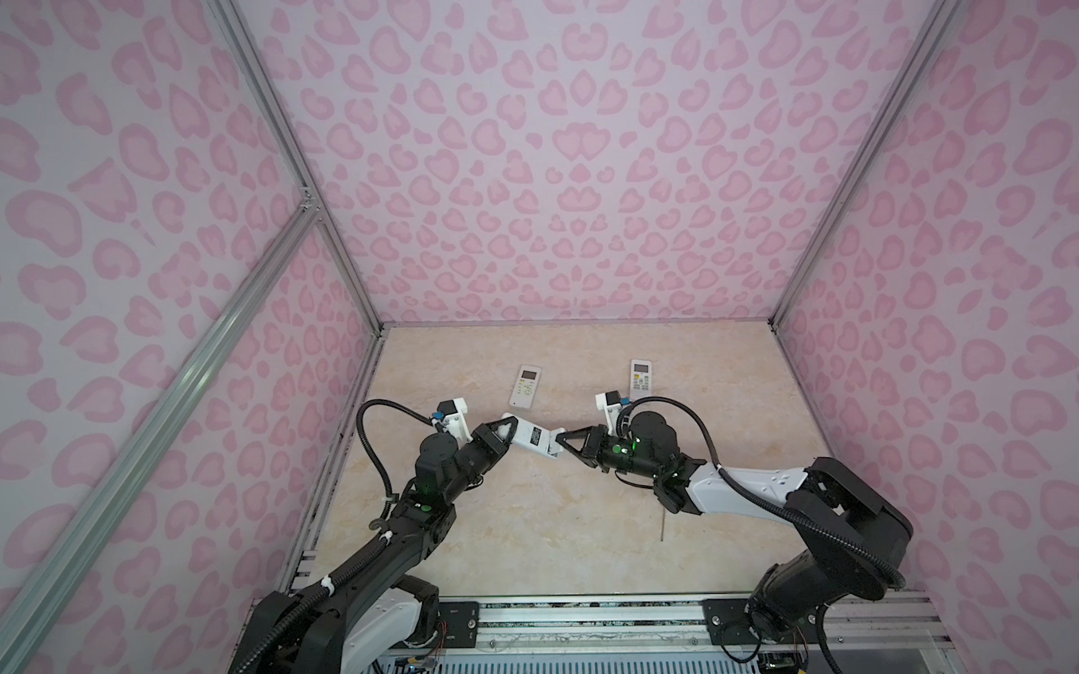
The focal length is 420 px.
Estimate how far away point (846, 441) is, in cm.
100.1
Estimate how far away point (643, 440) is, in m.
0.66
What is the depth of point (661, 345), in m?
1.19
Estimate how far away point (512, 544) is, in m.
0.84
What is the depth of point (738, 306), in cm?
123.8
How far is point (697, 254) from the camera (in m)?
1.10
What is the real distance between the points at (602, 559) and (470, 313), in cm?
75.4
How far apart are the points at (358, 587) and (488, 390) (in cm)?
63.8
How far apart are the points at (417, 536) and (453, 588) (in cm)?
29.2
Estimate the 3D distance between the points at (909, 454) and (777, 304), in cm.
52.8
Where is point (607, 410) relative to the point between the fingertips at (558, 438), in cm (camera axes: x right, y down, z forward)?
9.2, -5.7, -2.1
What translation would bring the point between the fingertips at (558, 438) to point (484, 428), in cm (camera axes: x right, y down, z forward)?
-13.1, -3.2, -7.6
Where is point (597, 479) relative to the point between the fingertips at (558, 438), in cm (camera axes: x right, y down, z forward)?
8.8, 11.2, 11.6
